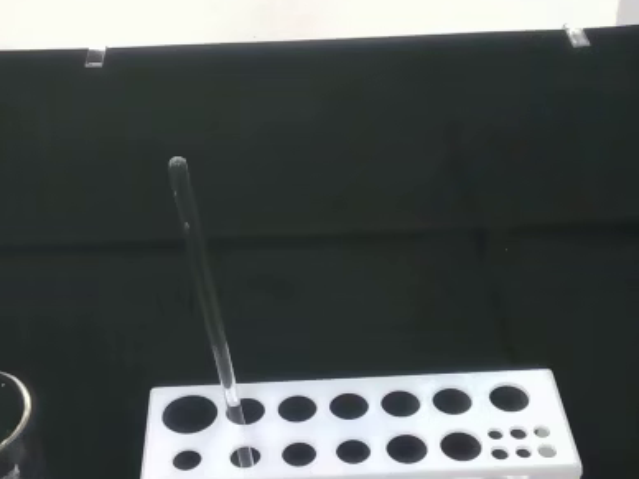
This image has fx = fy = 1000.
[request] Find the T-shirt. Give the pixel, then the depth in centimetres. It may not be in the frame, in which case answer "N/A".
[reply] N/A
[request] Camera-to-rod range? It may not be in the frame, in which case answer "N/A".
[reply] The rod sits about 49.4 cm away.
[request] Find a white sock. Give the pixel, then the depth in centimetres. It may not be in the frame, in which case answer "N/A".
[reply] N/A
